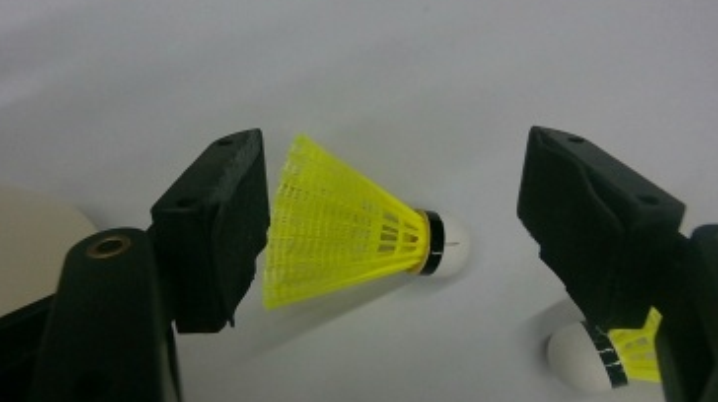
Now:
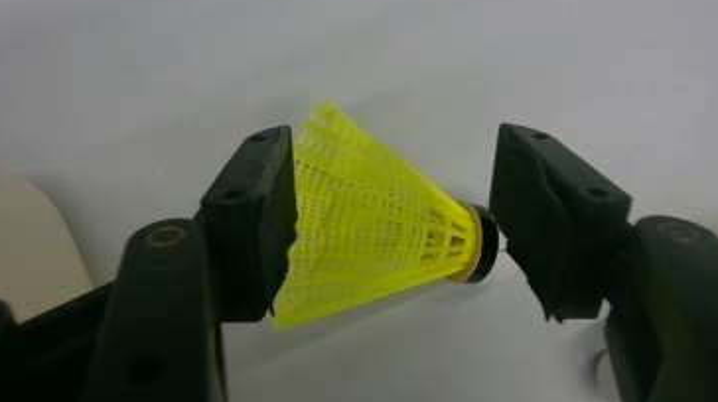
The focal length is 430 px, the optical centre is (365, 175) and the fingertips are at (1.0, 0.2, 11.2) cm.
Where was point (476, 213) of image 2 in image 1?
[426, 216]
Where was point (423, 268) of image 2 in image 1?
[384, 260]
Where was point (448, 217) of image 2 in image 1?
[402, 217]
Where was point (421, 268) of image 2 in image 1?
[383, 260]
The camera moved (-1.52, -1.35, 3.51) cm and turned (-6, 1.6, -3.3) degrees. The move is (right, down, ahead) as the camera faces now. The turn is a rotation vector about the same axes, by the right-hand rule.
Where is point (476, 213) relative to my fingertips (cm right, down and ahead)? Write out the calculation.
Same point in image 1: (426, 216)
Lens distortion: small
With the camera's turn undone = (426, 216) rotated by (6, -1.6, 3.3) degrees = (412, 174)
Disparity in x = 412 - 476 = -64 px
Pixels from centre = 412 - 365 = 47 px
Depth = (focal length · move right - pixels from centre · move ahead) / disparity = (430 · (-1.52) - 47 · 3.51) / (-64) = (-653.6 - 164.97) / (-64) = -818.57 / (-64) = 12.8 cm
Right of the camera = (x - centre x) · depth / focal length = (476 - 365) · 12.8 / 430 = 3.3 cm
Down from the camera = (y - centre y) · depth / focal length = (213 - 175) · 12.8 / 430 = 1.1 cm
Offset = (right, down, depth) - fingertips = (3.3, 1.1, 12.8) - (1.0, 0.2, 11.2) = (2.3, 0.9, 1.6) cm
Would the fingertips close on that exact spot? maybe
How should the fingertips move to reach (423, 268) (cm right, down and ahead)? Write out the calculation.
Same point in image 1: (384, 260)
Lens distortion: small
With the camera's turn undone = (384, 260) rotated by (6, -1.6, 3.3) degrees = (368, 215)
Disparity in x = 368 - 423 = -55 px
Pixels from centre = 368 - 365 = 3 px
Depth = (focal length · move right - pixels from centre · move ahead) / disparity = (430 · (-1.52) - 3 · 3.51) / (-55) = (-653.6 - 10.53) / (-55) = -664.13 / (-55) = 12.1 cm
Right of the camera = (x - centre x) · depth / focal length = (423 - 365) · 12.1 / 430 = 1.6 cm
Down from the camera = (y - centre y) · depth / focal length = (268 - 175) · 12.1 / 430 = 2.6 cm
Offset = (right, down, depth) - fingertips = (1.6, 2.6, 12.1) - (1.0, 0.2, 11.2) = (0.6, 2.4, 0.9) cm
Would the fingertips close on that exact spot? no
